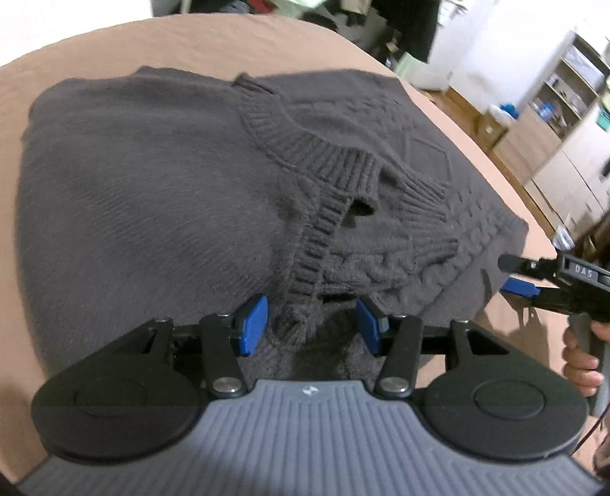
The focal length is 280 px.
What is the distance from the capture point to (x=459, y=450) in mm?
41

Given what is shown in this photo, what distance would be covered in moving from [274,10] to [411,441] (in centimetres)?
132.5

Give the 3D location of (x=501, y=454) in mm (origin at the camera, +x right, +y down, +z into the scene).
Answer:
(38, 42, 35)

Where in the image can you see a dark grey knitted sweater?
[153, 183]

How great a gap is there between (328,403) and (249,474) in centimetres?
2.4

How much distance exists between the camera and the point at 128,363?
0.198ft

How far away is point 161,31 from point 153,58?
13.3cm

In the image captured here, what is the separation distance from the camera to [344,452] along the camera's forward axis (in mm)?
45

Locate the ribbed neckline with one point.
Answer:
(305, 149)

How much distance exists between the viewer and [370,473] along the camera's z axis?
4.1 centimetres

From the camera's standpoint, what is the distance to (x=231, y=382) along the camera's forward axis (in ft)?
0.204

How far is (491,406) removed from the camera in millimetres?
48

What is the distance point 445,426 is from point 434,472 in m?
0.011

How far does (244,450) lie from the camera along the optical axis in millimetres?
45

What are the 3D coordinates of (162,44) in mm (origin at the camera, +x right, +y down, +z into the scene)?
(-224, -306, 301)

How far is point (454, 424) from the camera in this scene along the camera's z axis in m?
0.046
